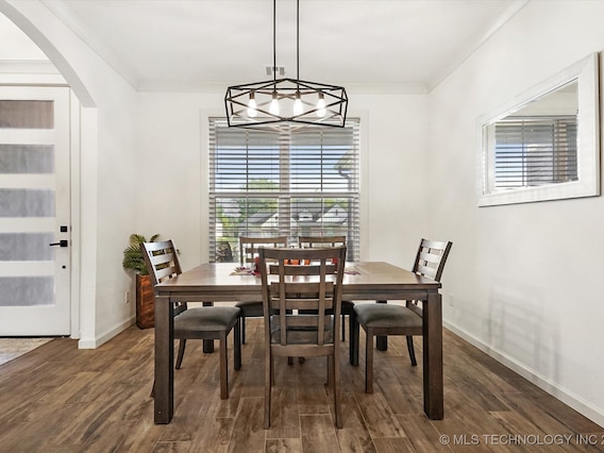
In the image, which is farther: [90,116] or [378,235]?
[378,235]

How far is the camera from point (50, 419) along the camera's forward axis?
1994 mm

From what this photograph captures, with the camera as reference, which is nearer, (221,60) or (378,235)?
(221,60)

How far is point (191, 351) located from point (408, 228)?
281 centimetres

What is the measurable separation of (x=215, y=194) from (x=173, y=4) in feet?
6.76

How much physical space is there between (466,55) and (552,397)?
2.96 metres

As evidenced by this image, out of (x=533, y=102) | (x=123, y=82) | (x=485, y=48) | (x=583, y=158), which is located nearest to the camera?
(x=583, y=158)

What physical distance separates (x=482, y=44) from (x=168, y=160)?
3466 mm

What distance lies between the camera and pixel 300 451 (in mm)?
1723

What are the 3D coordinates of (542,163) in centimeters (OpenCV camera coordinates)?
(162, -43, 245)

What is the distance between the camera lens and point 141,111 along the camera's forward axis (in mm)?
4202

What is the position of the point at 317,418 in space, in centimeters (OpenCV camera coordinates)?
(9, 109, 203)

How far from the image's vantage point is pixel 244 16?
2.88 meters

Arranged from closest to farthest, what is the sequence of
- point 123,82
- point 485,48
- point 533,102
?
point 533,102 → point 485,48 → point 123,82

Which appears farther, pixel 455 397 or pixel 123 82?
pixel 123 82

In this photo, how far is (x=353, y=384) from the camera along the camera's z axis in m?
2.47

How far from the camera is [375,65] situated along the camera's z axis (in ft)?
12.6

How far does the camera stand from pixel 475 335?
10.8 feet

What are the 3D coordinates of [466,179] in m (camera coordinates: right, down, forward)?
(1.59, -0.46, 3.49)

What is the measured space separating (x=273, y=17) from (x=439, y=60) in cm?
185

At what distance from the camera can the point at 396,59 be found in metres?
3.69

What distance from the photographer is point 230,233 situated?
4321mm

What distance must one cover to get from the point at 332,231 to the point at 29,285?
3233 mm
